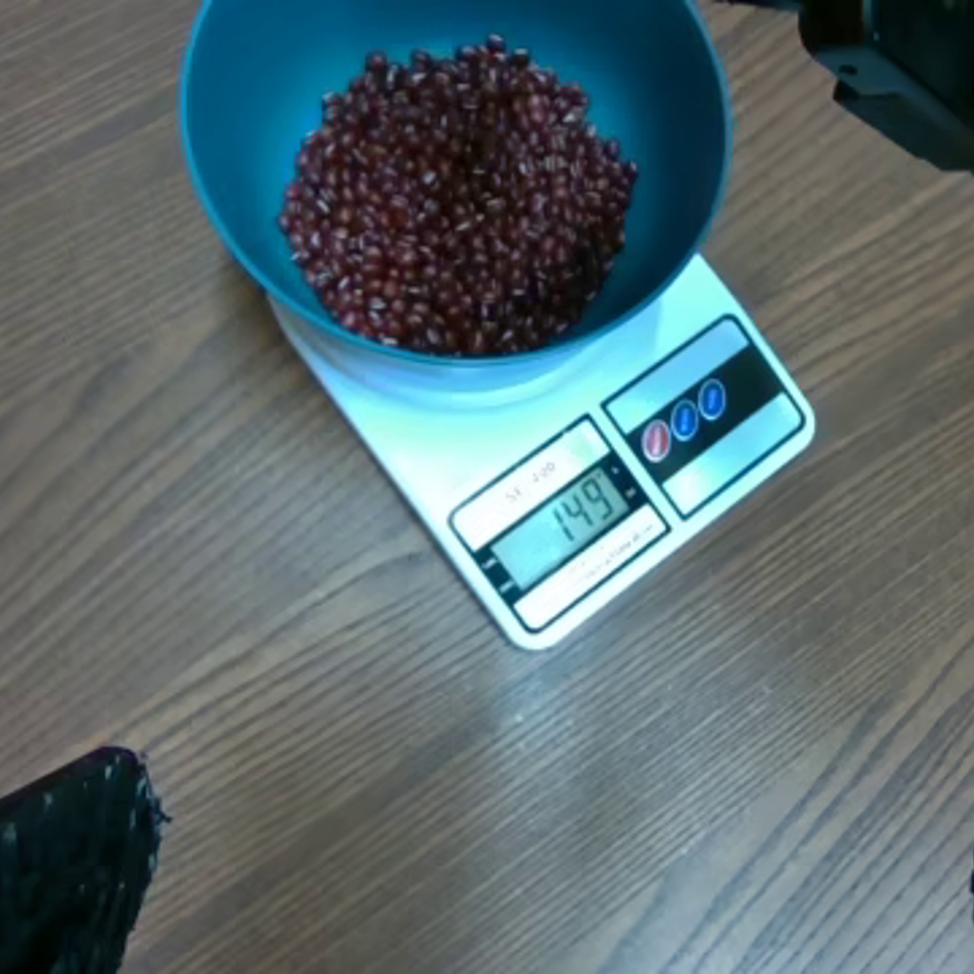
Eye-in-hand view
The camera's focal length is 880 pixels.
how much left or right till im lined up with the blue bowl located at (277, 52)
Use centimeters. Left 10.3 cm.
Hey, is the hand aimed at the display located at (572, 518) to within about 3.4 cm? No.
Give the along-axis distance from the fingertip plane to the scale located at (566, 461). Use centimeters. 23.4 cm.
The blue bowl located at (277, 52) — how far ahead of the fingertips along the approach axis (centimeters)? 25.5 cm.
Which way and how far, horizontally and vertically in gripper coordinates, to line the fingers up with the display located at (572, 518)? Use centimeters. Left 0.5 cm, down 8.3 cm.
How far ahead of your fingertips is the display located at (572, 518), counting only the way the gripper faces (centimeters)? 22.3 cm.
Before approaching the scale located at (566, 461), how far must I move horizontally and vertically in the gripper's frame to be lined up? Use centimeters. Left 0.7 cm, down 6.5 cm.
